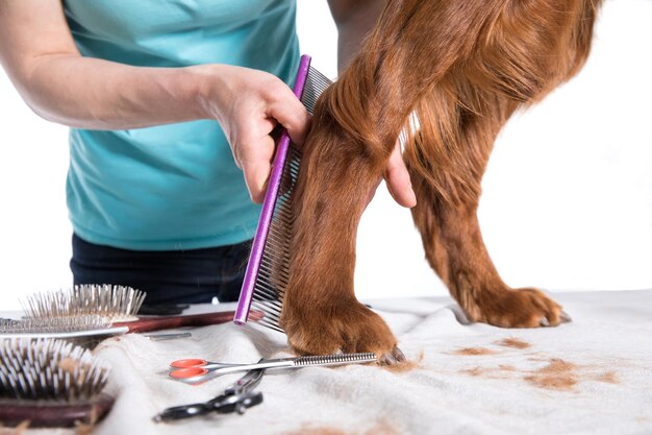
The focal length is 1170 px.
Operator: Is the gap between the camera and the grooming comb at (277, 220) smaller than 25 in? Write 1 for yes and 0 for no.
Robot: 0
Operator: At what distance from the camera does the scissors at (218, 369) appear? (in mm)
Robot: 794 mm
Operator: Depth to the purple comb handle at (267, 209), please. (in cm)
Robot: 87.4 cm
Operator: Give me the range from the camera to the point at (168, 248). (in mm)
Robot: 1268 mm
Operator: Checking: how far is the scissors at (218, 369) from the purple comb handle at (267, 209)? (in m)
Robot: 0.139 m
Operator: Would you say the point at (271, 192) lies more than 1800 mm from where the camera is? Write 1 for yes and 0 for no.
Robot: 0
